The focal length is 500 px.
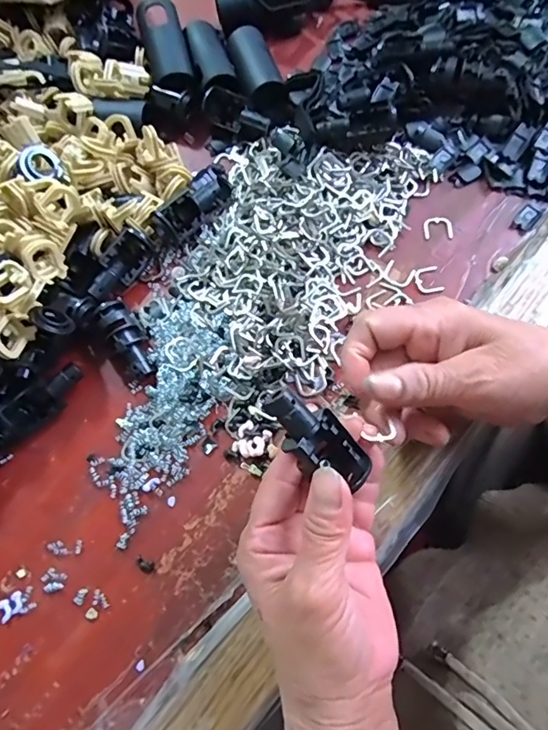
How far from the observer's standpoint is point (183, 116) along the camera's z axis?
0.377m

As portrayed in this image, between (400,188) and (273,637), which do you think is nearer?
(273,637)

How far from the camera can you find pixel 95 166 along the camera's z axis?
0.340 meters

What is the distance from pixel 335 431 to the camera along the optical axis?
21.9 cm

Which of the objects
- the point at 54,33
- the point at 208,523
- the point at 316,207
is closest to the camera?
the point at 208,523

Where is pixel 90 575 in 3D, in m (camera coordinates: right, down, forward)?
(-0.106, 0.122, 0.285)

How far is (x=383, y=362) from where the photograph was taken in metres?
0.247

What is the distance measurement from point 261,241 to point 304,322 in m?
0.064

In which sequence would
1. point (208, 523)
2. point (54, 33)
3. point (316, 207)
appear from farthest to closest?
point (54, 33) → point (316, 207) → point (208, 523)

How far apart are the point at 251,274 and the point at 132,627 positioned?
8.73 inches

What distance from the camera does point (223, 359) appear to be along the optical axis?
0.314 m

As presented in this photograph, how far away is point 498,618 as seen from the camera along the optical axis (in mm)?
267

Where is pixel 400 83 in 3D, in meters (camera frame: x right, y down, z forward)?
(0.090, -0.200, 0.352)

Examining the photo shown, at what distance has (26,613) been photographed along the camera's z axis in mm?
278

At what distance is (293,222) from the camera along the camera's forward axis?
0.334 metres

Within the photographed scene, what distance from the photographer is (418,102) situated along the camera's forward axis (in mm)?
357

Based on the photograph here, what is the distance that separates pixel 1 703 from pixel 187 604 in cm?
11.1

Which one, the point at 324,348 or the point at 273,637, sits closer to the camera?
the point at 273,637

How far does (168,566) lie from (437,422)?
172 mm

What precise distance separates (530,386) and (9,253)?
30.0cm

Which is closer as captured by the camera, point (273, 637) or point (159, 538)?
point (273, 637)

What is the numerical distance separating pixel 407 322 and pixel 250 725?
0.215 m

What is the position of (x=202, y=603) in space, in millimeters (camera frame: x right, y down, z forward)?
(-40, 134, 279)
